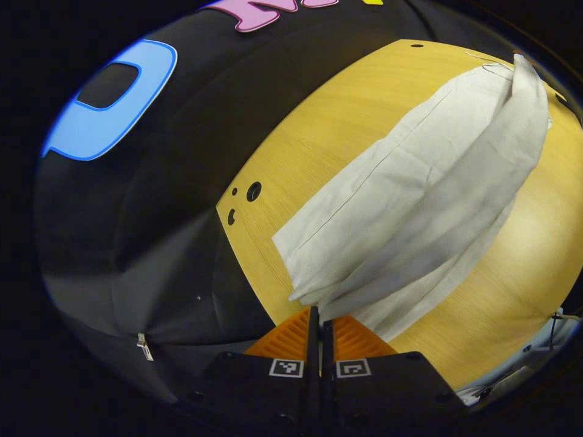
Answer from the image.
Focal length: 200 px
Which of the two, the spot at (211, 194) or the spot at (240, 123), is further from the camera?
spot at (211, 194)
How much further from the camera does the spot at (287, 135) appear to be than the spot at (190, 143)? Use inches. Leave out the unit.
4.6
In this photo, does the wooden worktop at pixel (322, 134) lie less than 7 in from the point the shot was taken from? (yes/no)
no
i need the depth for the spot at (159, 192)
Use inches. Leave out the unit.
14.3
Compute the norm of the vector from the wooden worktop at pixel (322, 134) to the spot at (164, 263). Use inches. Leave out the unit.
21.9
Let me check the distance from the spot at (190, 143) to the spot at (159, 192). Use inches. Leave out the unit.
5.5
